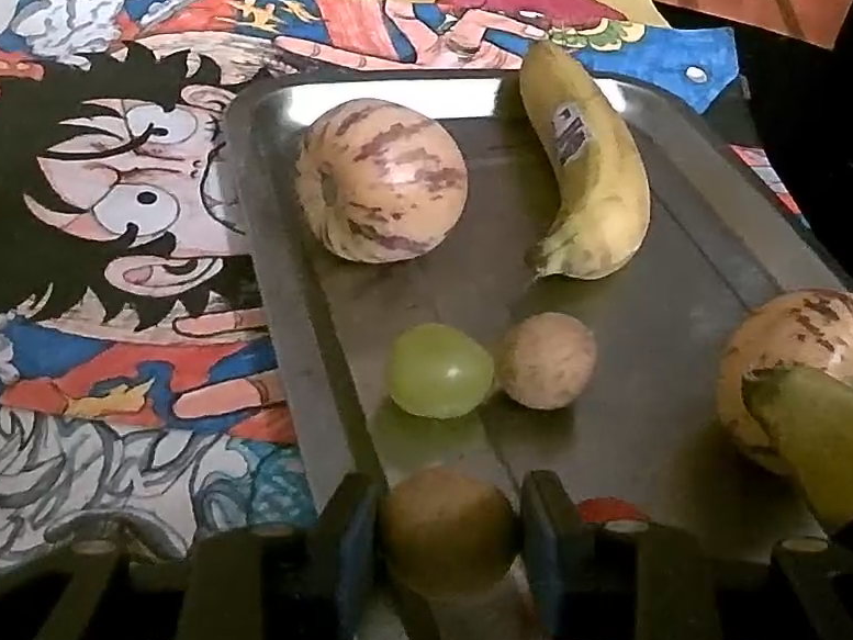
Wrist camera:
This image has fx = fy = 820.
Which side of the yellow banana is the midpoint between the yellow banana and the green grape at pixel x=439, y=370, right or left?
left
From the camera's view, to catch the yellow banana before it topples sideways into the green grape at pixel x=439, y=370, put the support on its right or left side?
left
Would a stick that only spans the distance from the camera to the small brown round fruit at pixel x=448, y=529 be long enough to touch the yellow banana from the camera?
no
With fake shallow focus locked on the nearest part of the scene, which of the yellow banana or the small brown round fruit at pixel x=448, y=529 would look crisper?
the small brown round fruit
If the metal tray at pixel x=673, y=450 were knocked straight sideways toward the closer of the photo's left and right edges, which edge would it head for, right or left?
right
